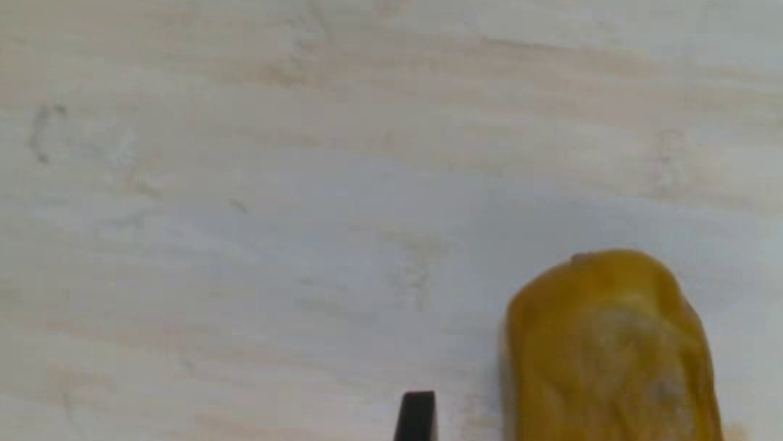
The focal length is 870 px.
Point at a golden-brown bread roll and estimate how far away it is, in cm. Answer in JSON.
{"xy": [622, 405], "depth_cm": 21.9}
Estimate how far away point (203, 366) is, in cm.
28.5
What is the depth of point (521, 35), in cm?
29.3
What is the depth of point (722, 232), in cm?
27.2
